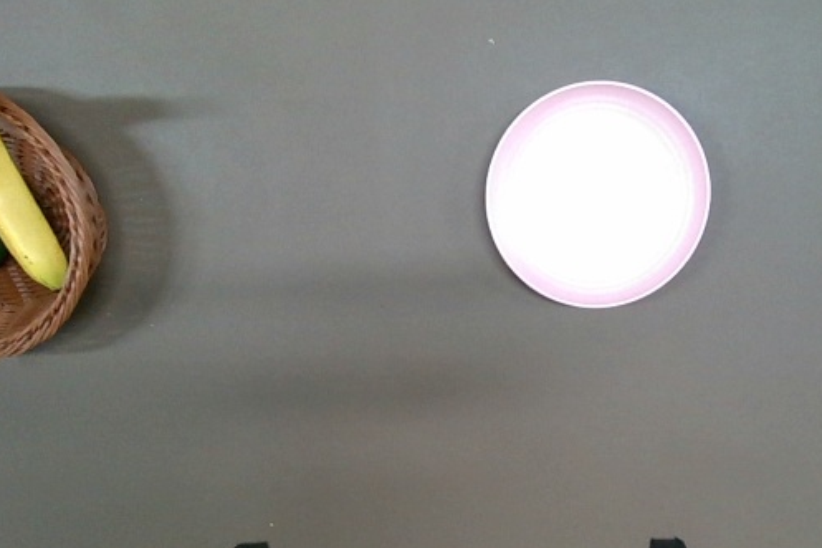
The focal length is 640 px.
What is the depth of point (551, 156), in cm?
56.9
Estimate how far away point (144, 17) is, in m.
0.570
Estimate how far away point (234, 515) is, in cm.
67.2
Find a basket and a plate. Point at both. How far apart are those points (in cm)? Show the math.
Basket: pixel (15, 313), depth ~ 60.8 cm
Plate: pixel (596, 189), depth ~ 57.4 cm
Offset across the image ~ 56.2 cm
Depth offset = 60.8 - 57.4 = 3.4 cm
Total distance = sqrt(offset across the image**2 + depth offset**2) = sqrt(56.2**2 + 3.4**2) = 56.3 cm
